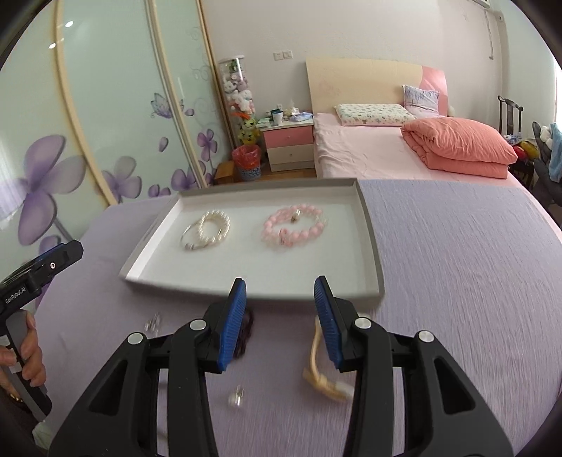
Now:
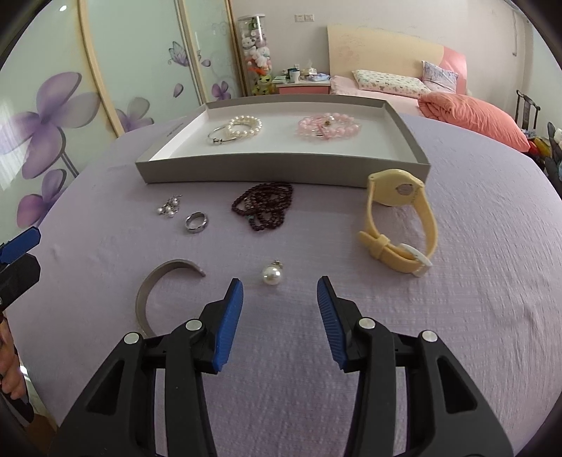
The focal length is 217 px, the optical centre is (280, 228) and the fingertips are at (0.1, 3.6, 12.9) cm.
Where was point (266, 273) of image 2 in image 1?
[230, 399]
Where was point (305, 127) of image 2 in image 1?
[270, 230]
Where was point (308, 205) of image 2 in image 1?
[267, 333]
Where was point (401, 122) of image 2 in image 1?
[369, 215]
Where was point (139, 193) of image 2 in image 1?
[128, 300]
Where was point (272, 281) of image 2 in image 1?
[235, 406]
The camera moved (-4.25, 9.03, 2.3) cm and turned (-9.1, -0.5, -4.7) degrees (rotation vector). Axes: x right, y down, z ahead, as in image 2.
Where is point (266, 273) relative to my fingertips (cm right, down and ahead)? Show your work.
In image 1: (230, 399)
Lens distortion: too large to triangulate
Depth by eye ≈ 13.5 cm
Right of the camera = (x − centre x) × depth ÷ focal length = (266 − 280) × 13.5 ÷ 217 = -0.9 cm
Down from the camera = (y − centre y) × depth ÷ focal length = (273 − 228) × 13.5 ÷ 217 = 2.8 cm
From the fingertips = (right, down, depth) − fingertips = (-0.9, 2.8, 13.5) − (0.1, 3.6, 12.9) = (-1.0, -0.8, 0.6) cm
Between the fingers? maybe
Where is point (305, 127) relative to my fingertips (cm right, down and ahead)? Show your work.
In image 1: (270, 230)
Lens distortion: too large to triangulate
Depth by eye ≈ 26.3 cm
Right of the camera ≈ 3.3 cm
Down from the camera ≈ -13.3 cm
From the fingertips = (right, down, depth) − fingertips = (3.3, -13.3, 26.3) − (0.1, 3.6, 12.9) = (3.2, -16.9, 13.4) cm
Between the fingers? no
